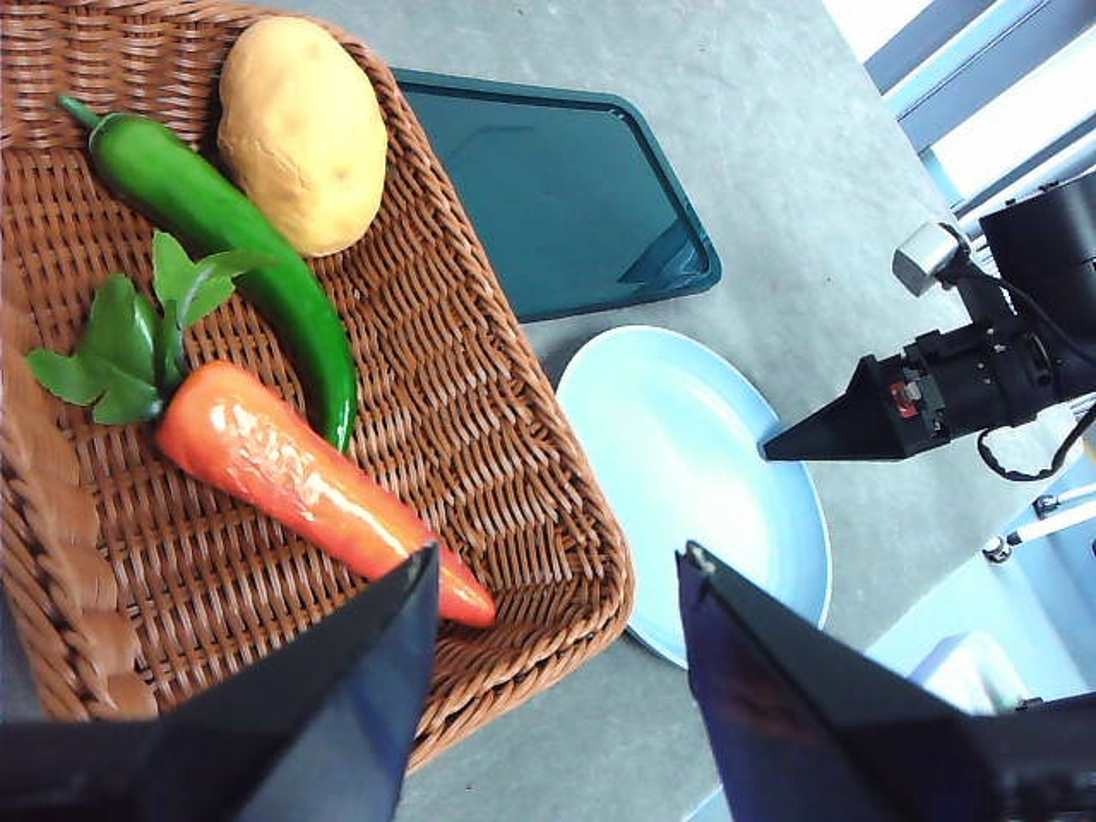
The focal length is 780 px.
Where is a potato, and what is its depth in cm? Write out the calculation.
Location: (305, 129)
Edge pixels: (242, 188), (367, 77)
Size in pixels = √((367 − 242)² + (188 − 77)²) = 167 px
True size ≈ 6.7 cm
Depth = focal length × true size / size in pixels = 780 × 6.7 / 167 = 31.3 cm
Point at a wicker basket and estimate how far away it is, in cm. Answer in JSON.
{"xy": [499, 428], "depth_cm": 32.9}
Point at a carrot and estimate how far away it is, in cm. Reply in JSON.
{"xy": [305, 483], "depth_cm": 26.4}
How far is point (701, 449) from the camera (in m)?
0.464
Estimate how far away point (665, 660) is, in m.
0.090
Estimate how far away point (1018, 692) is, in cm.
55.5
